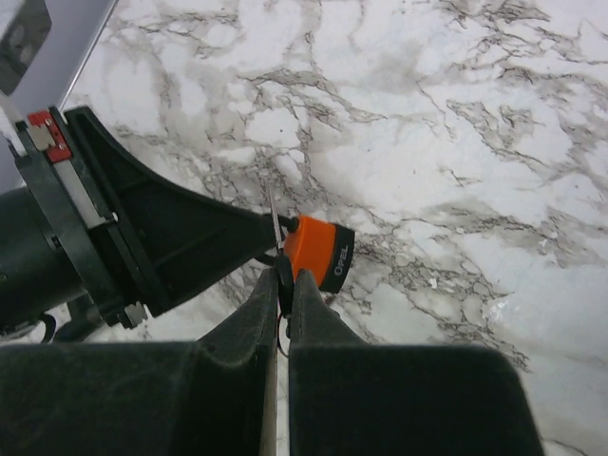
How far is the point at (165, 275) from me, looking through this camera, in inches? Maybe 7.3 in.
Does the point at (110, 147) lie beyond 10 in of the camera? no
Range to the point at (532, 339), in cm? It's about 27.4 cm away.
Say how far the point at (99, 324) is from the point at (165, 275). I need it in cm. It comes to 24.6 cm.
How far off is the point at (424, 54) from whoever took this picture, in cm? I'd estimate 32.5 cm.
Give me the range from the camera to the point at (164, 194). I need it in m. Maybe 0.186 m.
